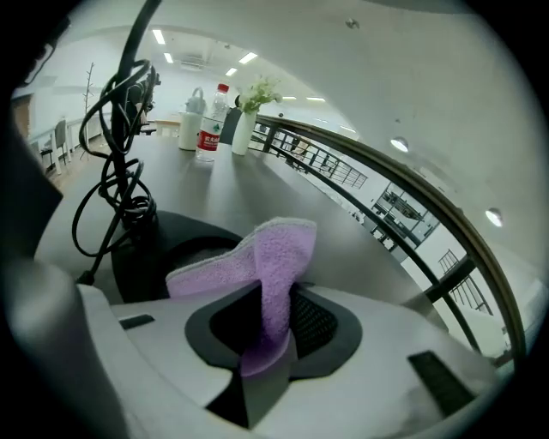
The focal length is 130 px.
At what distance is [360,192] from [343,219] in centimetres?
699.8

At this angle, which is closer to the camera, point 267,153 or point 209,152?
point 209,152

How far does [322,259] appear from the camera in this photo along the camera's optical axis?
214 mm

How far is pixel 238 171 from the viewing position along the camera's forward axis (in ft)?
1.21

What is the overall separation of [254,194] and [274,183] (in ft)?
0.40

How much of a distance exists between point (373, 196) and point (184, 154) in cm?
742.5

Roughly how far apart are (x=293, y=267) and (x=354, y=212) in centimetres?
784.3

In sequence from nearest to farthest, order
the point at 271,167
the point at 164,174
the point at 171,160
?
the point at 164,174, the point at 171,160, the point at 271,167

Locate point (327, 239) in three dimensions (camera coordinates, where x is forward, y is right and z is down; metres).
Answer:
(0.267, 0.111, 0.050)

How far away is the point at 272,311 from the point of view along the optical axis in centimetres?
8.4

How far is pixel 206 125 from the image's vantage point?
286 millimetres

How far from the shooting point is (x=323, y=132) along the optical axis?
1.977 feet

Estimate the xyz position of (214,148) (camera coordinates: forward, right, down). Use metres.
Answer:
(0.340, -0.187, -0.204)

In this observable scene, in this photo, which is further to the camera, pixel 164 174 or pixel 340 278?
pixel 164 174

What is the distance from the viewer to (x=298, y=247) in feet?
0.31

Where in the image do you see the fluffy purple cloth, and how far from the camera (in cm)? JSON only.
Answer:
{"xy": [276, 257], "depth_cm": 9.4}

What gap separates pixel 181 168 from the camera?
0.884ft

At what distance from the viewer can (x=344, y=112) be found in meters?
2.60
